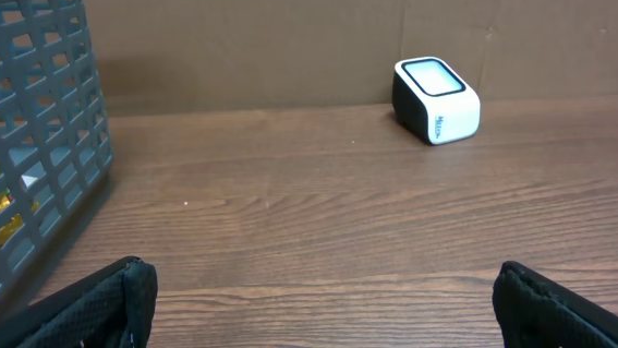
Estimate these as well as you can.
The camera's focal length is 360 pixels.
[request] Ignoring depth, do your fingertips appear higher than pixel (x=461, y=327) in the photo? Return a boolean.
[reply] true
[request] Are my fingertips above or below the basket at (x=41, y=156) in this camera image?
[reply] below
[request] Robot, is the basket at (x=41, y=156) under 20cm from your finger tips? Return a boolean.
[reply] false
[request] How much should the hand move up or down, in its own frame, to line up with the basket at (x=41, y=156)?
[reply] down 5.4cm
